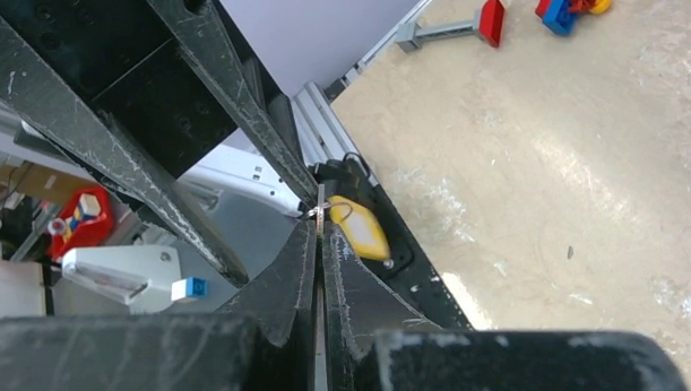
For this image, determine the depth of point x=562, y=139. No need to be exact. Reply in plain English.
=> Point x=562, y=139 has a depth from the camera of 60 cm.
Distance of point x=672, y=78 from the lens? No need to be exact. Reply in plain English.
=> Point x=672, y=78 appears at a camera distance of 54 cm.
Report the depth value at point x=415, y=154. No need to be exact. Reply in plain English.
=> The depth of point x=415, y=154 is 72 cm.
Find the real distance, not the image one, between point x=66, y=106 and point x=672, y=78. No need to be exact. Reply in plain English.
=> The vector from point x=66, y=106 to point x=672, y=78 has a length of 60 cm.
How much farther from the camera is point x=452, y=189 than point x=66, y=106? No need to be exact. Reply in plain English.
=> With point x=66, y=106 set to zero depth, point x=452, y=189 sits at 51 cm.
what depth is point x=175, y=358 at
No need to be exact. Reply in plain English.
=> Point x=175, y=358 sits 3 cm from the camera.
